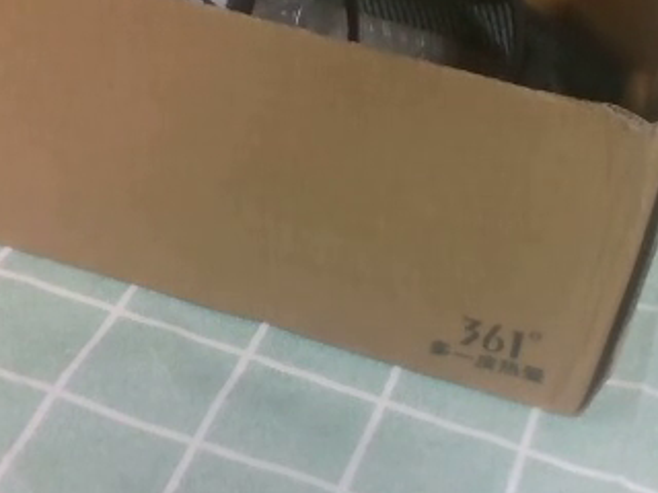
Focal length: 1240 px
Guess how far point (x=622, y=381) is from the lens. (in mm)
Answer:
434 mm
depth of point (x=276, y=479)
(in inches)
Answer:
15.6 in
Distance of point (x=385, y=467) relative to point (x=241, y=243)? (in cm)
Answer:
8.5 cm
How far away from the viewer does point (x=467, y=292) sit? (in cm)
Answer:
38.7 cm
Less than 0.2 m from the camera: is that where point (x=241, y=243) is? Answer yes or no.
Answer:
No
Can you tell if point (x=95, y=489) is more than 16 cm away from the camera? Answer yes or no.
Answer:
Yes
